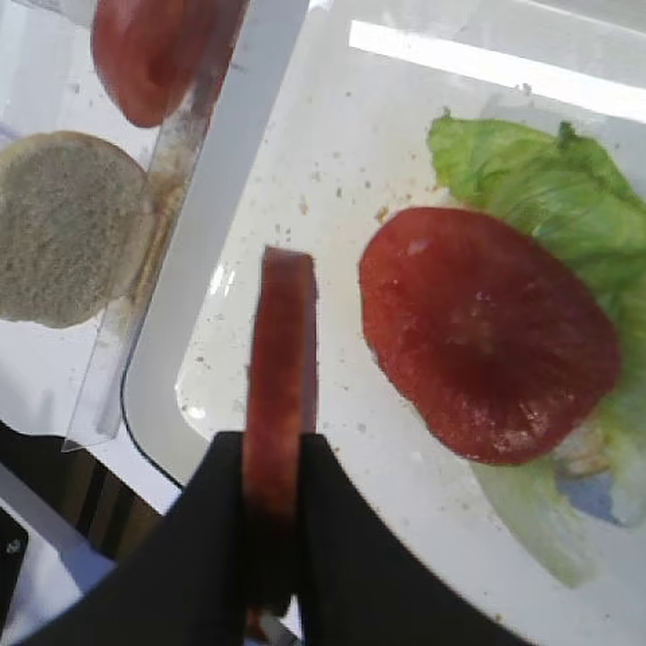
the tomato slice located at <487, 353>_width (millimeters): 79
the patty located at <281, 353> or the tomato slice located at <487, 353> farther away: tomato slice
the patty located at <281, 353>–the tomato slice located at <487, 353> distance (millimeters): 104
